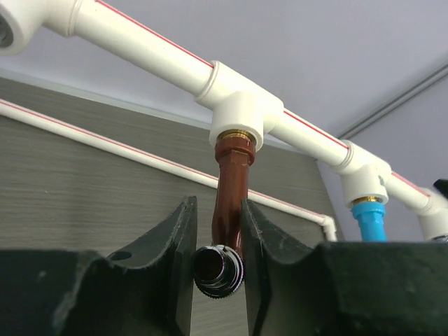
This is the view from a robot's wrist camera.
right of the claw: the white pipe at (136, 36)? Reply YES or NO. NO
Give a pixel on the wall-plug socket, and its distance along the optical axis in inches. not in this picture
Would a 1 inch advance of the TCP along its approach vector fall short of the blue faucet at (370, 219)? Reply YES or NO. YES
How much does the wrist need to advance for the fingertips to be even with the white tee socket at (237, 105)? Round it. 3 inches
